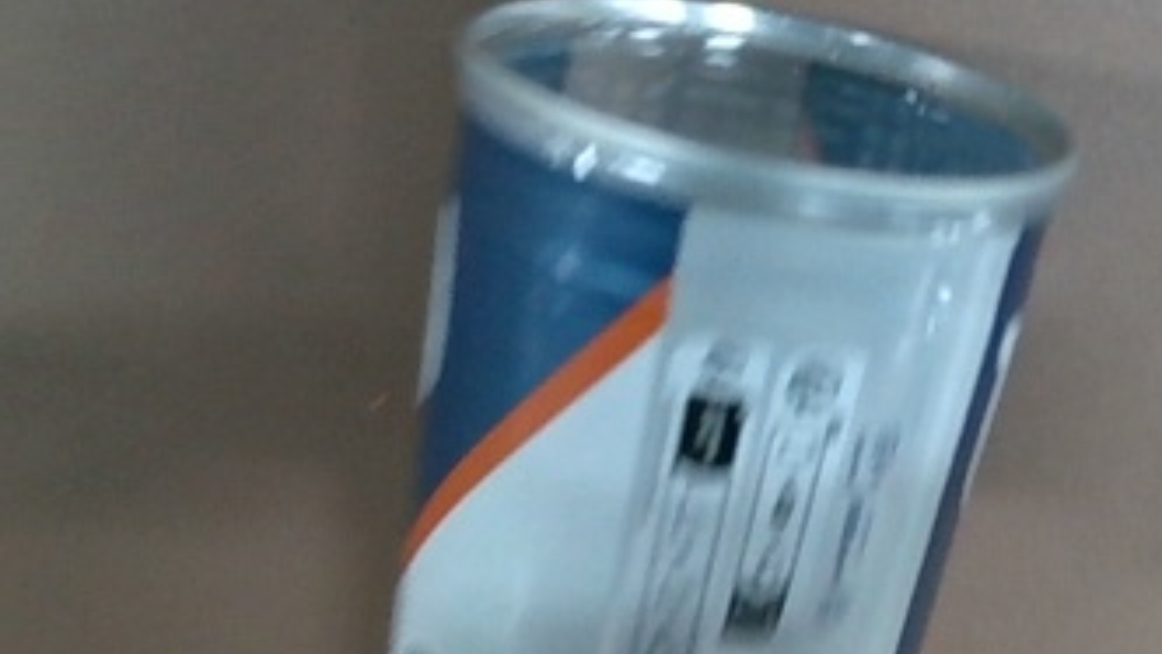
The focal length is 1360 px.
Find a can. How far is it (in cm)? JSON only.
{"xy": [729, 271], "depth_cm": 13.7}
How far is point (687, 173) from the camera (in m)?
0.134
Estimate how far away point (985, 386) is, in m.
0.164
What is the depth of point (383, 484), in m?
0.232
